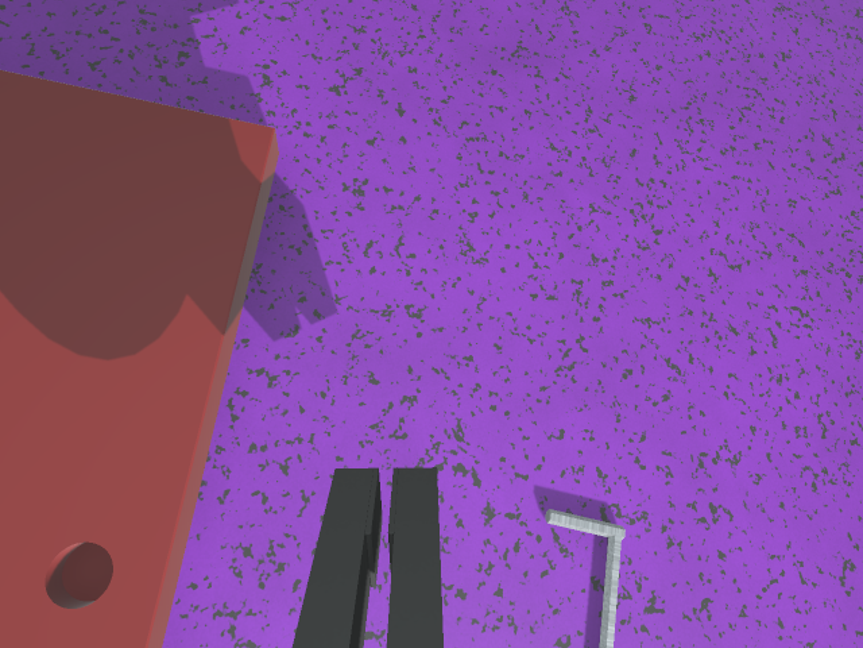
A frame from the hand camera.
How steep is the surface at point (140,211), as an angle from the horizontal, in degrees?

0

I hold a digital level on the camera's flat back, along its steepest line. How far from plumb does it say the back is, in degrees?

68

